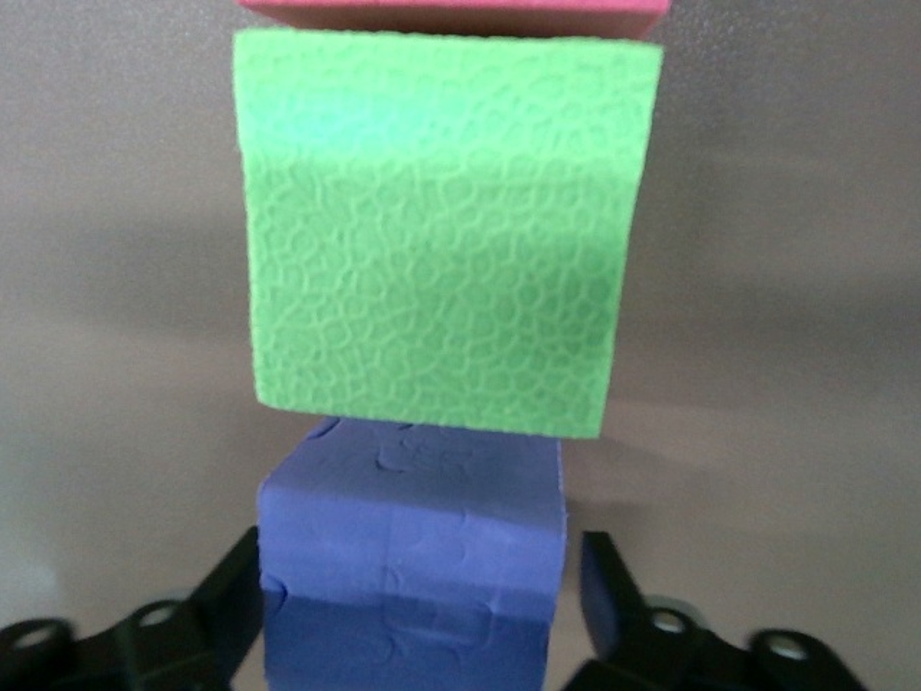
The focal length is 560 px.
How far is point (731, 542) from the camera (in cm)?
15.7
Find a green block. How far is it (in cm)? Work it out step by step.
Position in the image: (442, 183)
Endpoints: (418, 422), (449, 36)
Size in pixels = sqrt((449 - 418)^2 + (422 - 36)^2) = 387 px
True size: about 5.8 cm
Depth = focal length * true size / size in pixels = 560 * 5.8 / 387 = 8.4 cm
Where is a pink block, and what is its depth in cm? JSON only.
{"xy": [468, 22], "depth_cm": 7.8}
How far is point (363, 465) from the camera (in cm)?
11.3
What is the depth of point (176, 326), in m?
0.16
